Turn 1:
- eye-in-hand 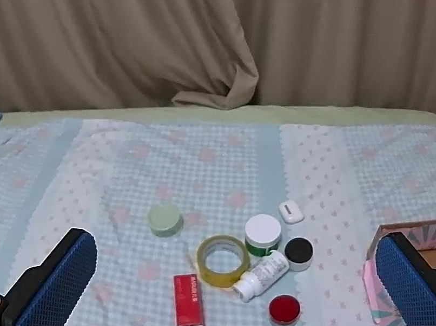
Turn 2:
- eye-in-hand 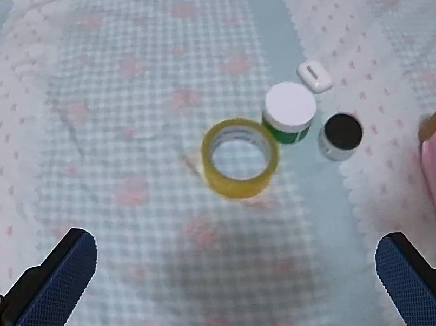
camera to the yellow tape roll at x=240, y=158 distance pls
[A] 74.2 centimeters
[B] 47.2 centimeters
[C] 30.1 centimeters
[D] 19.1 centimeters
[B]
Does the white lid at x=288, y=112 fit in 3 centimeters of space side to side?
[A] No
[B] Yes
[A]
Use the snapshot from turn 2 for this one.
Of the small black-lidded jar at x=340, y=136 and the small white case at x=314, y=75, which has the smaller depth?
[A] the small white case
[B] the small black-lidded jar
[B]
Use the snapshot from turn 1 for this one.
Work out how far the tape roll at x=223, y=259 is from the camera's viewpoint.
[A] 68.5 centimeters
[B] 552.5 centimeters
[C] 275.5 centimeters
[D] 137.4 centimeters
[A]
